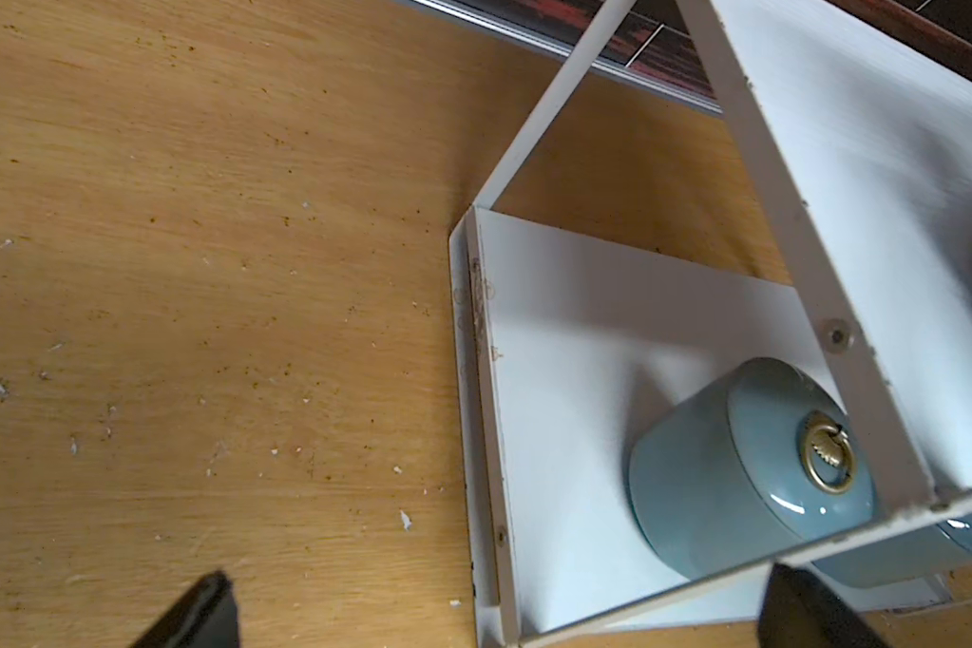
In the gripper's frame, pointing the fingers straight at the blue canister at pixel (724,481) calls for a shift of 9.0 cm to the right and 10.3 cm down.
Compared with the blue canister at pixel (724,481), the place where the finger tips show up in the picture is lower.
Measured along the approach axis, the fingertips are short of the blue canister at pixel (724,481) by 12.0 cm.
